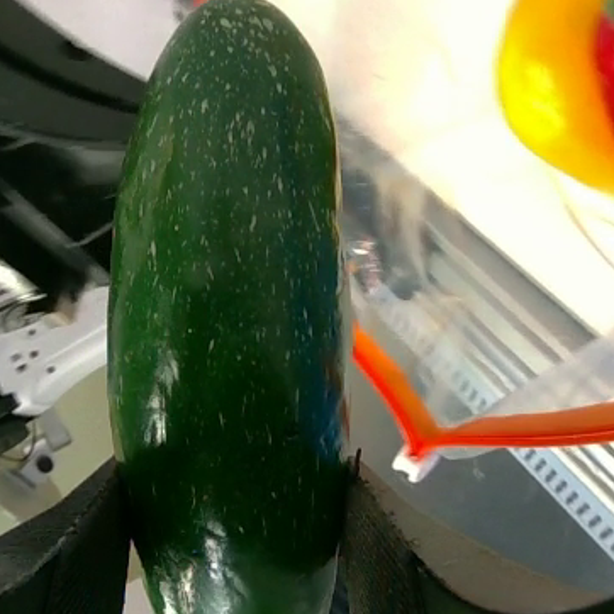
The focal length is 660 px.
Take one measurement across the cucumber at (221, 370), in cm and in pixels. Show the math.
True span ≈ 4.2 cm
Edge pixels: (108, 368), (342, 373)
Span in pixels = √((342 - 108)² + (373 - 368)²) = 234 px
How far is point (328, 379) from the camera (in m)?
0.115
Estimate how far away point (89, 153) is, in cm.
19.7
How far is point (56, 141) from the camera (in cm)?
18.8
